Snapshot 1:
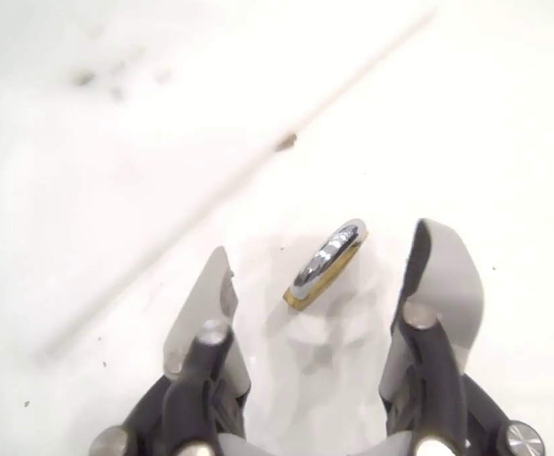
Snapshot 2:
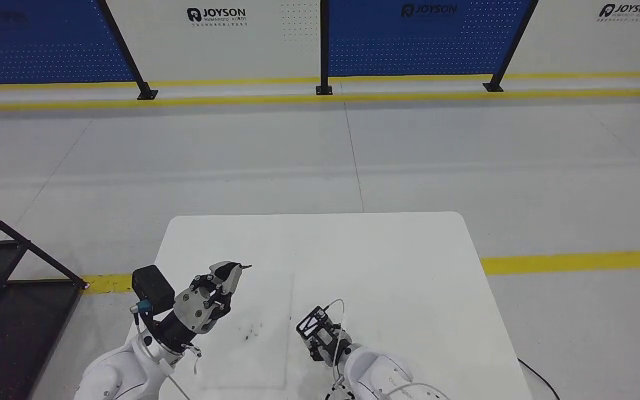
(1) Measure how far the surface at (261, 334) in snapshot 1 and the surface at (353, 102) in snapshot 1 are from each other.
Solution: 5.4 inches.
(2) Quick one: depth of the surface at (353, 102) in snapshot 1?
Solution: 7.2 inches.
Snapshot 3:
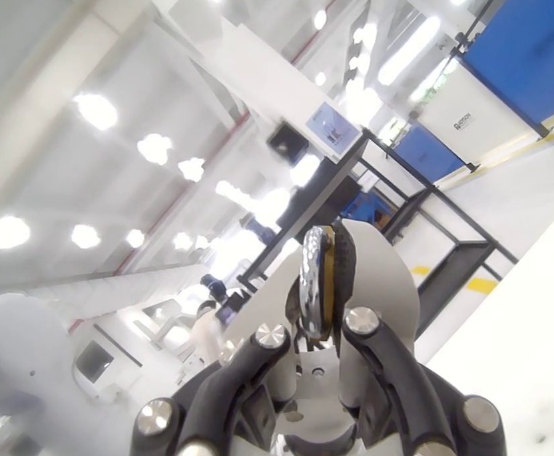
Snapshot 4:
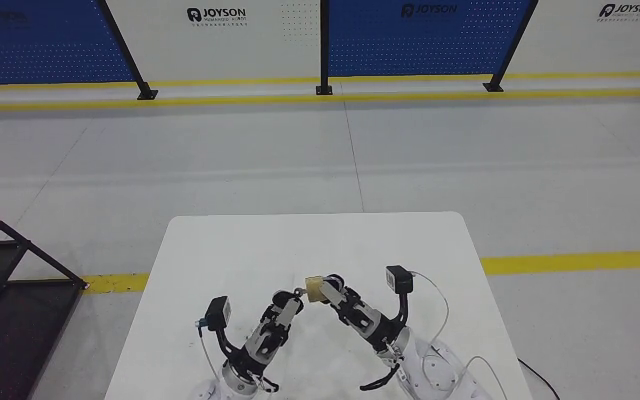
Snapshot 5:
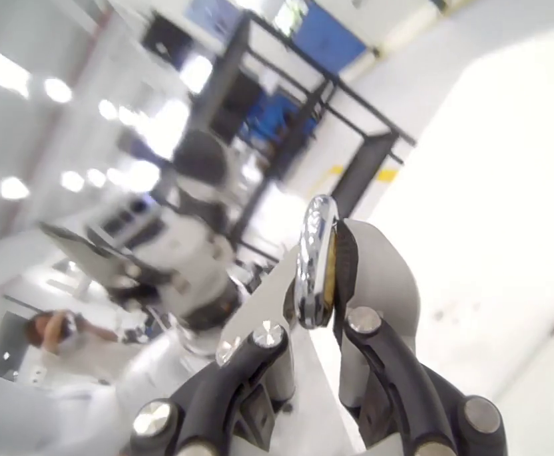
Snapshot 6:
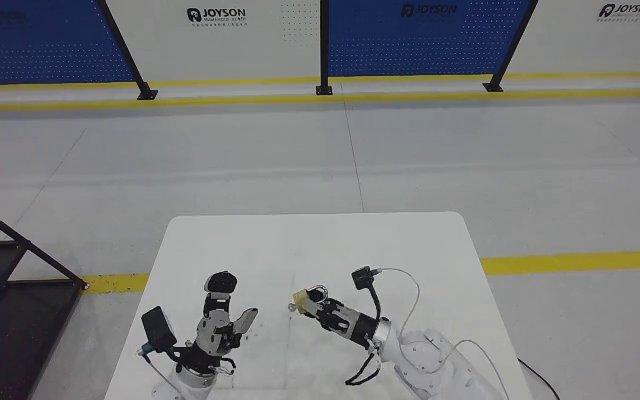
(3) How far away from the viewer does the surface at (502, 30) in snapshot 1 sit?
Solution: 7.2 inches.
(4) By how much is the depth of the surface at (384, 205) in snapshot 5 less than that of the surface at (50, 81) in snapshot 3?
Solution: 102.3 inches.
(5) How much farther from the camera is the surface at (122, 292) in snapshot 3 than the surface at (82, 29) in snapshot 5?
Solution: 52.9 inches.
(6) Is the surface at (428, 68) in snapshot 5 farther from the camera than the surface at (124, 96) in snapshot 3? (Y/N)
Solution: N.
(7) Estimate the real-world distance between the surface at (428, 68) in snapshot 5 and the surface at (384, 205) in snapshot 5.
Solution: 88.6 inches.
